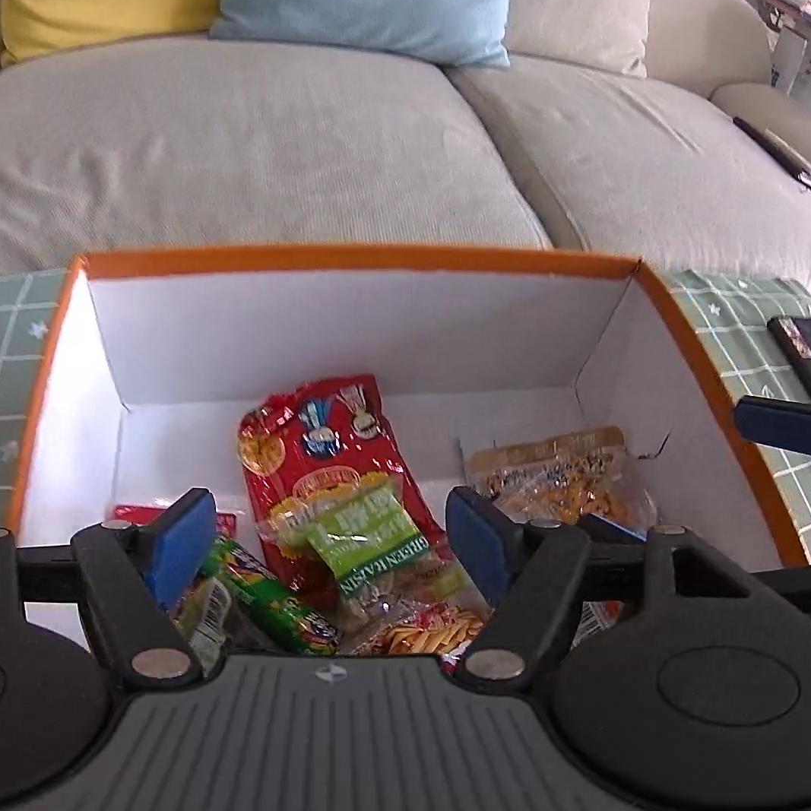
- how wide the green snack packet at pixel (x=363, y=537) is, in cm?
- Best guess: 4 centimeters.
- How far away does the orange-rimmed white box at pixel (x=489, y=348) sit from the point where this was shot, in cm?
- 32 centimeters or so.
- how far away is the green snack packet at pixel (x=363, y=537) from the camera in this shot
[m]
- I'd say 0.22 meters.
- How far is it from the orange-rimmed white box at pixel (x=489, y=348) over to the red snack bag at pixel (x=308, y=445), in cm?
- roughly 12 centimeters
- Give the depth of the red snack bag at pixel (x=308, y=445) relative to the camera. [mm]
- Roughly 283 millimeters from the viewpoint.
